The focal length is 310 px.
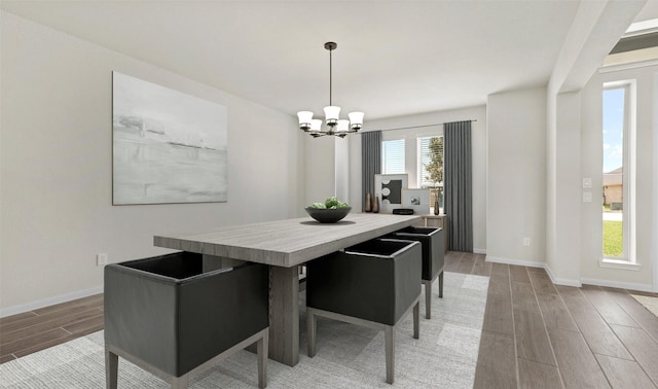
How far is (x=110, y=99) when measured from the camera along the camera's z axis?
3.19 meters

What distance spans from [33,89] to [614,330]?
4993 mm

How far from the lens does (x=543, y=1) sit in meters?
2.37

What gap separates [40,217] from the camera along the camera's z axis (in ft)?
8.93

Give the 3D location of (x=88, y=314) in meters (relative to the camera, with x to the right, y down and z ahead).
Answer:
(-1.98, 0.99, 2.59)

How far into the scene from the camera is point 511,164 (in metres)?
4.44

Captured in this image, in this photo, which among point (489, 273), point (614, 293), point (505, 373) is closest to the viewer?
point (505, 373)

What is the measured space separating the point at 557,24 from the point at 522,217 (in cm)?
256

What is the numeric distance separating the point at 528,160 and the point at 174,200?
15.3 feet

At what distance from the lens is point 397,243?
2.24 metres

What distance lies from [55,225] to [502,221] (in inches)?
205

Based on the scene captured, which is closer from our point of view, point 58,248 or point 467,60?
point 58,248

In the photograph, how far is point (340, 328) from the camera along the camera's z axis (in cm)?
231

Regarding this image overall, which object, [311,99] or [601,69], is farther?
[311,99]

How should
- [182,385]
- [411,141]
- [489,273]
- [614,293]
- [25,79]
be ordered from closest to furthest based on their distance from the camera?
1. [182,385]
2. [25,79]
3. [614,293]
4. [489,273]
5. [411,141]

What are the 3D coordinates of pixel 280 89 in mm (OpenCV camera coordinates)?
(-672, -1449, 4332)

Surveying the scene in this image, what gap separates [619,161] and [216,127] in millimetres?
4789

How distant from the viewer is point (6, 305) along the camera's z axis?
256 centimetres

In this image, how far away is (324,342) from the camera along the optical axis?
2105mm

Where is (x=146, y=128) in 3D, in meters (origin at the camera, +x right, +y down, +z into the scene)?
(-2.01, -0.73, 3.47)

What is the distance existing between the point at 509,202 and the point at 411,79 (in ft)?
7.29

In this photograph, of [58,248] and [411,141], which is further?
[411,141]

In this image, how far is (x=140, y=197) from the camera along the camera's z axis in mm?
3408
